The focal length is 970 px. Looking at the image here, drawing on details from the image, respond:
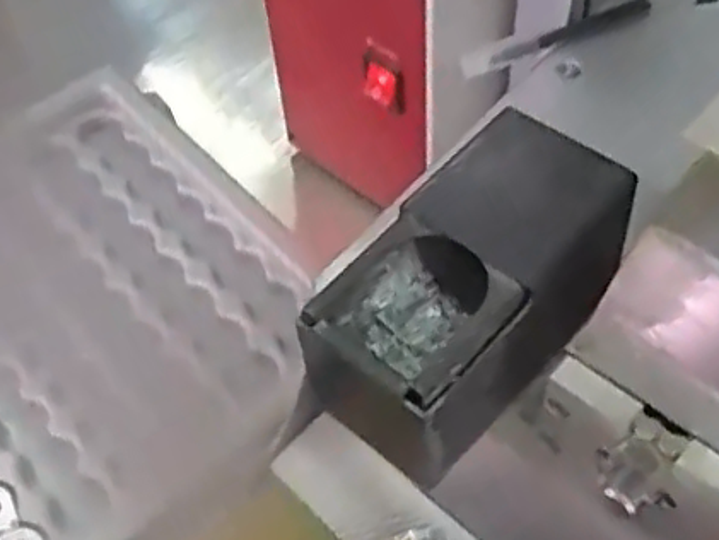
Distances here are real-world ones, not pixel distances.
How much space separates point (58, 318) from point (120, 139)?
143mm

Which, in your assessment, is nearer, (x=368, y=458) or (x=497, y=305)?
(x=497, y=305)

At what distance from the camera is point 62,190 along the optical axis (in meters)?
0.61

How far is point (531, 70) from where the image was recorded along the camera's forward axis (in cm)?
44.6

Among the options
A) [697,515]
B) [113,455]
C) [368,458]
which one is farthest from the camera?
[113,455]

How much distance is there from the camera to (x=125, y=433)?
51.0 centimetres

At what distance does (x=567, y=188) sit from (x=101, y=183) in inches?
14.89

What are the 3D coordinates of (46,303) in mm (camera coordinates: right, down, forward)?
(-180, 19, 558)

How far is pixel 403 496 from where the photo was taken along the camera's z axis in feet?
1.47

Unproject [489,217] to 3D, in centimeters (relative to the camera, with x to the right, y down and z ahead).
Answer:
(4.2, -1.7, 31.2)

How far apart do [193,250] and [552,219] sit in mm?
319

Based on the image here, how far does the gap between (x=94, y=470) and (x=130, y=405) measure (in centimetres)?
3.9

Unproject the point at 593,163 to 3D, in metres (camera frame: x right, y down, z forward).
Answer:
(0.077, -0.035, 0.316)

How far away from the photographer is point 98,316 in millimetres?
553

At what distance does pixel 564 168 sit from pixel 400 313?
7.7 cm

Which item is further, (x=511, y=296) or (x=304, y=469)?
(x=304, y=469)

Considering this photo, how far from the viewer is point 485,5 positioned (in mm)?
474

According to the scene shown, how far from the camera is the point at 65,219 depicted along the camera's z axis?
0.60m

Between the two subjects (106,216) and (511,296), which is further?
(106,216)

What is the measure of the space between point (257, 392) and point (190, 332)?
0.06m

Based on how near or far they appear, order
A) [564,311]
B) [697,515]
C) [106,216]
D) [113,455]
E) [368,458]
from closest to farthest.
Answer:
[697,515] → [564,311] → [368,458] → [113,455] → [106,216]

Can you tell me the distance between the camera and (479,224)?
0.31 meters

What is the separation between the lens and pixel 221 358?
0.53 m
